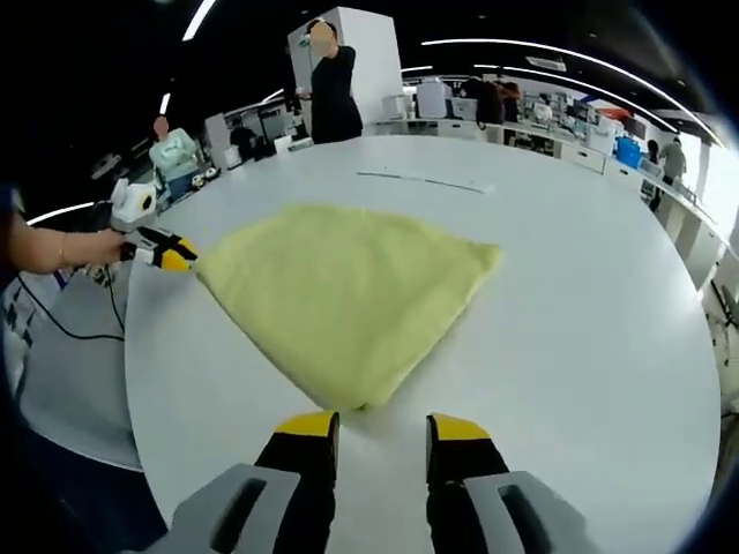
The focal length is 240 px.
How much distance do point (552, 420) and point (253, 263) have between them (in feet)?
1.067

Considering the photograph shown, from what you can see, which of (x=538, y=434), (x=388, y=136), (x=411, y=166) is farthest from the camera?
(x=388, y=136)

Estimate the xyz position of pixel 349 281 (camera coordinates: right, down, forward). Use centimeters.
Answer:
(-2.6, -1.5, 21.7)

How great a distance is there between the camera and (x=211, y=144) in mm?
3738

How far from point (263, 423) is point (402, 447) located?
9.1 cm

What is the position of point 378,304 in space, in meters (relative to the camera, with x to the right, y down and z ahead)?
(0.000, 0.005, 0.189)

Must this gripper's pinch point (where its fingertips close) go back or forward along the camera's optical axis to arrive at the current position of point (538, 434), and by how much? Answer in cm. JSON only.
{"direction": "back", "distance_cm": 2.8}

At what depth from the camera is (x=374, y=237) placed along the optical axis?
0.876 feet

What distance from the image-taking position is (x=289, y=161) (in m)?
0.850

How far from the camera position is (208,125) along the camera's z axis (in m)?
3.412

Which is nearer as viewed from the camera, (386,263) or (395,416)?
(395,416)

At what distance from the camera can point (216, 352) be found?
0.182 metres

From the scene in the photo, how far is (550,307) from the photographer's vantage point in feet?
0.552

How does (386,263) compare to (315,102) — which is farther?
(315,102)

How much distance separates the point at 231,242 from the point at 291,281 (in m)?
0.181

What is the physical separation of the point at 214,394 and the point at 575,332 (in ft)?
0.943

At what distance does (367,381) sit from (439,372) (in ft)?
0.149

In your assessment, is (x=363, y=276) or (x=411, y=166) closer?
(x=363, y=276)

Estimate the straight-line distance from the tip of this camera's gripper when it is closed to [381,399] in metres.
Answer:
0.012

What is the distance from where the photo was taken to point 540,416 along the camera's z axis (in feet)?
0.348

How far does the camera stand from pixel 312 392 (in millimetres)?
148

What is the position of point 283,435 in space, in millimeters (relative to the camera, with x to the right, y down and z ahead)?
(-37, 53, 78)

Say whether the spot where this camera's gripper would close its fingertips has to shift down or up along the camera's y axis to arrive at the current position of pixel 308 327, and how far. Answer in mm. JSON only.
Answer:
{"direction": "up", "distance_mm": 32}

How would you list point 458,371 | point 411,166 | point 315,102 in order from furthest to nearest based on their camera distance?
point 315,102 → point 411,166 → point 458,371

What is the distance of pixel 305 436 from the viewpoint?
0.080 metres

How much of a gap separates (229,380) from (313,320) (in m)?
0.088

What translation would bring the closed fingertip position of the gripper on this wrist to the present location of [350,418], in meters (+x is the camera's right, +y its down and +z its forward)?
(-0.028, 0.016, 0.004)
